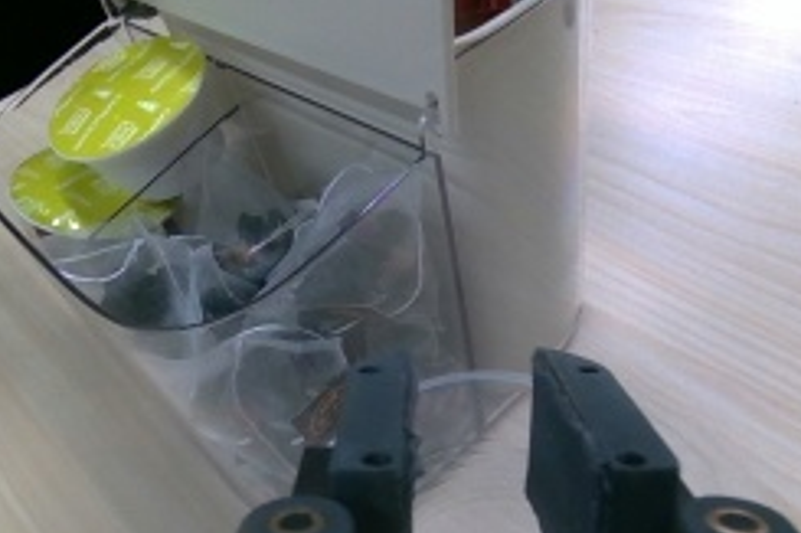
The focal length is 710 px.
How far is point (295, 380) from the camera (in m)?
0.179
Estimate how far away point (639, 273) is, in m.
0.284
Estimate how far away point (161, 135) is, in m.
0.200
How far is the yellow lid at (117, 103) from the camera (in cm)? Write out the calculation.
True size ≈ 5.1 cm
Opposite edges: (53, 142), (202, 53)
Size in the image = √((202 − 53)² + (142 − 53)²) = 174 px
Depth = focal length × true size ÷ size in the image = 710 × 5.1 ÷ 174 = 20.8 cm
